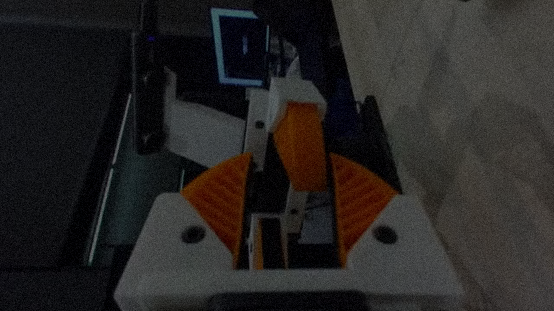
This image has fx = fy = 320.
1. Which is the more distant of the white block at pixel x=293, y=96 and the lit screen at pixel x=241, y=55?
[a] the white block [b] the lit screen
[b]
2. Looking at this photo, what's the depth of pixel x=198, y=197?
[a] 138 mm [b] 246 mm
[a]
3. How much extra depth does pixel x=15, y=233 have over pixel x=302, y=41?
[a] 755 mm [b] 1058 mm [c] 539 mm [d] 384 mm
[b]
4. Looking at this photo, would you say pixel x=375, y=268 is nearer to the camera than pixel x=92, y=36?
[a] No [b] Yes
[b]
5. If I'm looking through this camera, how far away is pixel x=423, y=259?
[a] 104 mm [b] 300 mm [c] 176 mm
[a]
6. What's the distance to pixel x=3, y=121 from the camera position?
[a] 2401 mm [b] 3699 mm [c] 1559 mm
[a]
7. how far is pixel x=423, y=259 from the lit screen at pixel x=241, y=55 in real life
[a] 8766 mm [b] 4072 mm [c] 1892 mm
[c]
